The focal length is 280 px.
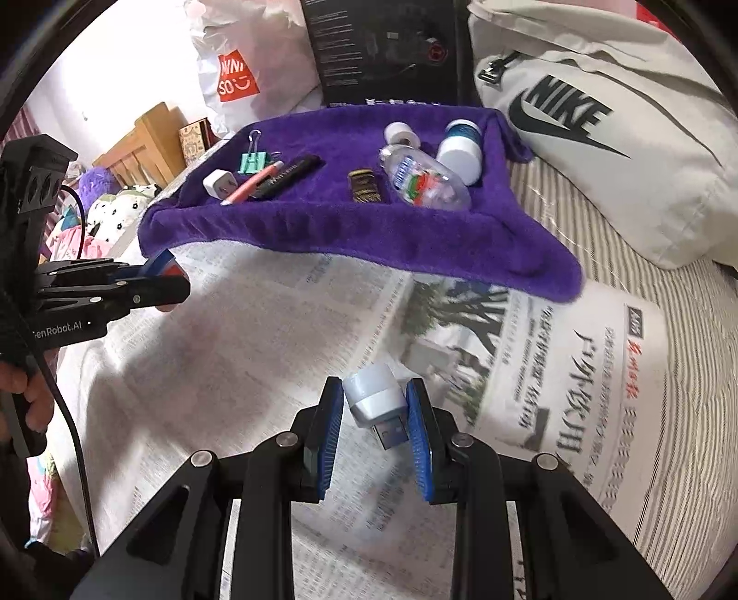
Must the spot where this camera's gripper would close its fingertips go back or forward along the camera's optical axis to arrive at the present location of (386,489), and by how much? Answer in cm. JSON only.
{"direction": "back", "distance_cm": 2.1}

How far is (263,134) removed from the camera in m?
0.309

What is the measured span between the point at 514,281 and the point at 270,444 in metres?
0.146

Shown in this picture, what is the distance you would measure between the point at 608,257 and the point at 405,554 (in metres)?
0.227

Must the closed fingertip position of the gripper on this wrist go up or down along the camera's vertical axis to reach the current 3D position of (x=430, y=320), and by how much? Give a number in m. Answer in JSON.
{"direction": "up", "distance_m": 0.033}

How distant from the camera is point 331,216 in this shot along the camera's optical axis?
0.162 meters

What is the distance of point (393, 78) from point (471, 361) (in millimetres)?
366

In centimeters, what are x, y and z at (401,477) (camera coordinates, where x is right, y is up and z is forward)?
(1.2, -7.2, 11.1)

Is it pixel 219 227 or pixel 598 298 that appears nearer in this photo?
pixel 598 298

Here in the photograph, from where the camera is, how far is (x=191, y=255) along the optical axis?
0.728ft

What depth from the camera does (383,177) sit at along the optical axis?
0.736 ft

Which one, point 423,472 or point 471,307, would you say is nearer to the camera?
point 423,472

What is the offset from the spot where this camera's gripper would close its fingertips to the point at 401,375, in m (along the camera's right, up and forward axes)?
(0.012, 0.006, 0.009)

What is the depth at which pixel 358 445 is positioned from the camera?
0.122m

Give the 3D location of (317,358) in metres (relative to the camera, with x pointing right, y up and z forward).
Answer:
(-0.031, -0.024, 0.150)

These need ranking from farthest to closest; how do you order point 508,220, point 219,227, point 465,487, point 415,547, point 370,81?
point 370,81 → point 219,227 → point 508,220 → point 415,547 → point 465,487

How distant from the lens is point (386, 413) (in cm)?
10.6

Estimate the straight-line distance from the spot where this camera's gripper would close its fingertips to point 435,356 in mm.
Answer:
35

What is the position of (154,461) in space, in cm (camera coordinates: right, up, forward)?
(-14.0, -9.3, 12.0)

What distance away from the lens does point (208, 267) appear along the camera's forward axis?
0.206 metres

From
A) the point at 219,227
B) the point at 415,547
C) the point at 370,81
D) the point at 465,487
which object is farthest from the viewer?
the point at 370,81

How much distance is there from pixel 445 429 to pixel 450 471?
1.8 cm

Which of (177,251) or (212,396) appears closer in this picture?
(212,396)

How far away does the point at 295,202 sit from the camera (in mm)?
167

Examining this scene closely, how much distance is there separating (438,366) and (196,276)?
20.2 centimetres

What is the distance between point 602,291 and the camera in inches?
5.33

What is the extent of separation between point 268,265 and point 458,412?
0.158 meters
